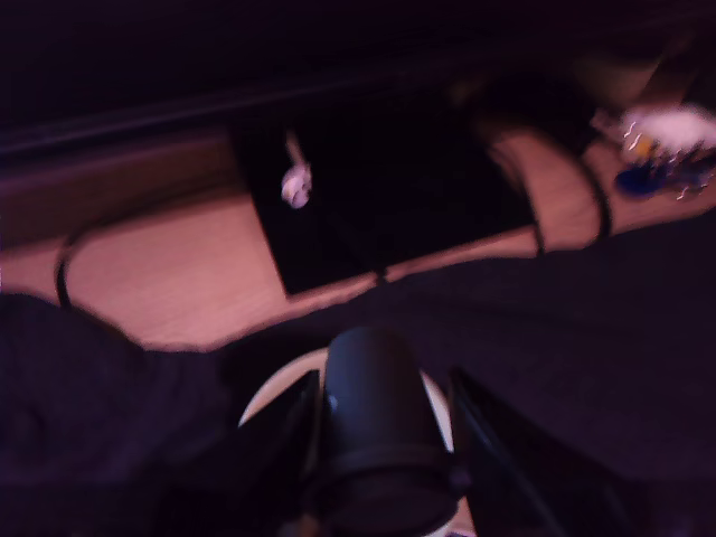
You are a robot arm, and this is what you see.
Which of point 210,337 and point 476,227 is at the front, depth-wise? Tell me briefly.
Of point 210,337 and point 476,227, nearest the camera position is point 210,337.
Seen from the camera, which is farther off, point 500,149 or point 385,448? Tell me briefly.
Between point 500,149 and point 385,448, the one lying at greater depth is point 500,149.
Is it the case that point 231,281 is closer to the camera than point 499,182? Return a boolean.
True
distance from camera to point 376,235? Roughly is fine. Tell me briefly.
From the lens, point 376,235 is about 33 cm away.
